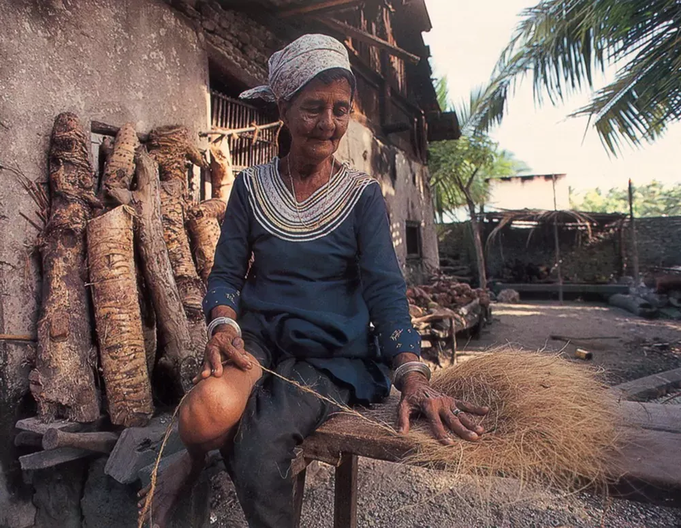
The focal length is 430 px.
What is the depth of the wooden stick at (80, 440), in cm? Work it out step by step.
Endpoints: (42, 438), (116, 442)
Actual span ~ 35.2 cm
Apparent span = sqrt((116 - 42)**2 + (442 - 438)**2) = 74 px
Depth = focal length * actual span / apparent span = 430 * 35.2 / 74 = 204.5 cm
